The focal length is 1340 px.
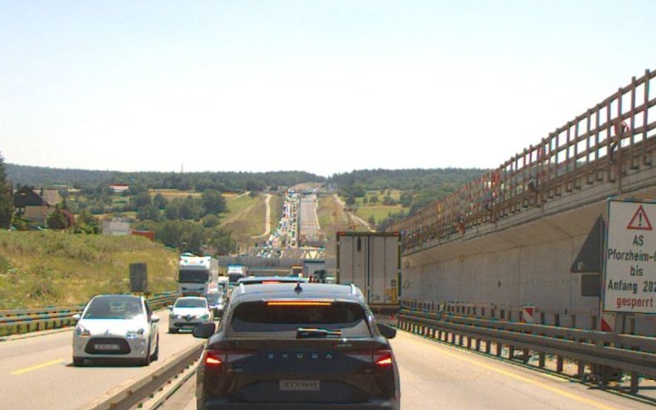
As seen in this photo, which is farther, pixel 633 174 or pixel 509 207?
pixel 509 207

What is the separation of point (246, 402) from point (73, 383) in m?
12.6

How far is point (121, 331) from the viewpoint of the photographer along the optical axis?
1174 inches

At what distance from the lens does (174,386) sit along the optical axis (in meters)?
20.6

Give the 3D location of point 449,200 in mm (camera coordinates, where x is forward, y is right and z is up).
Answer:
(68256, 6174, 210)

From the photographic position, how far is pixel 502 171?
170ft

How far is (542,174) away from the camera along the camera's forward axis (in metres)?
43.2

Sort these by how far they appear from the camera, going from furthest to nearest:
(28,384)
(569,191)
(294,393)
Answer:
(569,191)
(28,384)
(294,393)

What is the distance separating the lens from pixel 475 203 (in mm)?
58799

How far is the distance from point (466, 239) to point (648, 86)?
104 ft

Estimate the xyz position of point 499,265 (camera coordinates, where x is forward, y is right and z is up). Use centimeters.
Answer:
(5875, 752, -255)

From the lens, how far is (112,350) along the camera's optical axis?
98.2 feet

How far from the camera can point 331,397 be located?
1092cm

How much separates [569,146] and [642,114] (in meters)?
8.46

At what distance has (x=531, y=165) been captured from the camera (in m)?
45.6

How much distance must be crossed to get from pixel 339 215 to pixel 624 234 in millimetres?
29360

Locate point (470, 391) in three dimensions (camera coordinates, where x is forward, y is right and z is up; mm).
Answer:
(21278, 2274, -2837)

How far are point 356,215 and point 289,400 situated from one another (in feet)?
139

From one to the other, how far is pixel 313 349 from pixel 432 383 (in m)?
12.9

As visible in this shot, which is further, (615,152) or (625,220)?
(615,152)

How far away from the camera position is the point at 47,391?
2081cm

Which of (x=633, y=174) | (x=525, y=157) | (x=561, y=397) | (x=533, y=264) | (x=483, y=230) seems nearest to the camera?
(x=561, y=397)

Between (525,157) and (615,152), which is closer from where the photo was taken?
(615,152)
